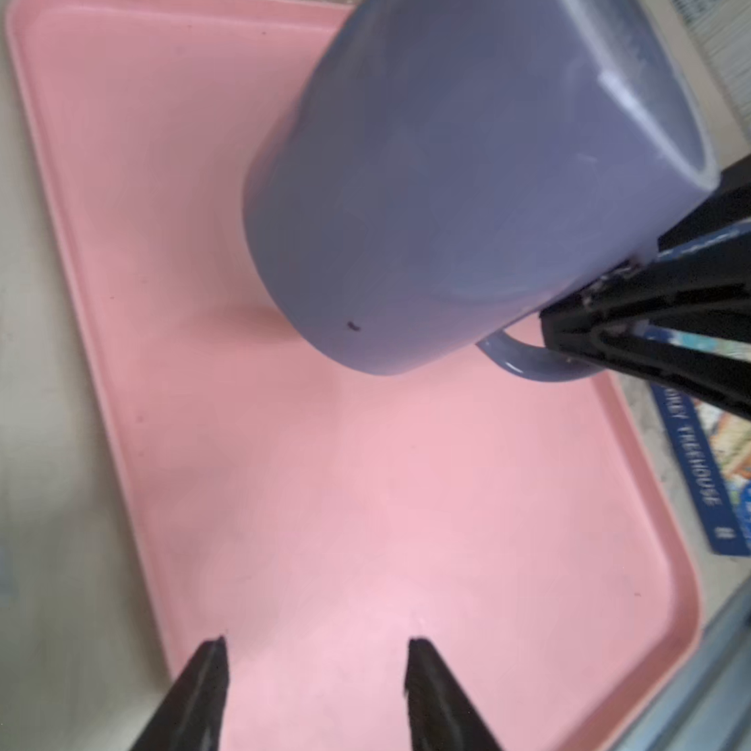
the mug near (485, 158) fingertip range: 9cm
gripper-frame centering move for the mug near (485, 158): 3cm right, 8cm up
